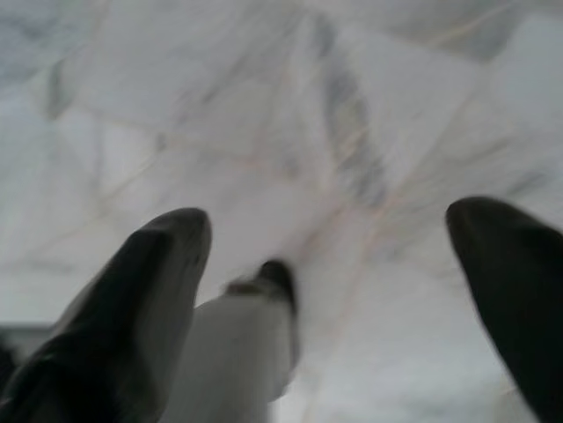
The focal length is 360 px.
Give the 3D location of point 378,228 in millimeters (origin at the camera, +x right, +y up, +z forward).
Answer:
(169, -40, 620)

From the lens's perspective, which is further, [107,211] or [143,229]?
[107,211]

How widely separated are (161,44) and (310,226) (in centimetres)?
52.4

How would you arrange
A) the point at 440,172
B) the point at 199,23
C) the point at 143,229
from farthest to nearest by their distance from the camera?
the point at 199,23, the point at 440,172, the point at 143,229

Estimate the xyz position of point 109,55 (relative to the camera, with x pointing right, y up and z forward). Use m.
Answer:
(-0.388, 0.340, 0.812)

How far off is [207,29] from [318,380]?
71.2 centimetres

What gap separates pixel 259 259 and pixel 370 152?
0.27 meters

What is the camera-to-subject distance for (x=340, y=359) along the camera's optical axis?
2.029 feet

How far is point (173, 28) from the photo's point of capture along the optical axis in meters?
0.79

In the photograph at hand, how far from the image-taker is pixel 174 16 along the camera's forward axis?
0.80 metres

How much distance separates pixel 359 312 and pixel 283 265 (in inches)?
6.00

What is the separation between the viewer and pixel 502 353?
0.08m

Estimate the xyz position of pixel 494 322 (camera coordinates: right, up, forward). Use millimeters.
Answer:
(48, -27, 81)

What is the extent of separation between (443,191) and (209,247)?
595 millimetres

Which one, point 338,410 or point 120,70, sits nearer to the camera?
point 338,410

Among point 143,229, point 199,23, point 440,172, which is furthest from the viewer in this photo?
point 199,23

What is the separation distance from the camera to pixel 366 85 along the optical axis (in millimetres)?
640

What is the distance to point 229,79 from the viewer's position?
2.250 feet

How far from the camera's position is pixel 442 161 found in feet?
2.03

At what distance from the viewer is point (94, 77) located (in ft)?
2.62

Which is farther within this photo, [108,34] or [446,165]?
[108,34]

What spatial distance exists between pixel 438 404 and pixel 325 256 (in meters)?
0.31

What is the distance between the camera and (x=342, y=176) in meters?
0.63
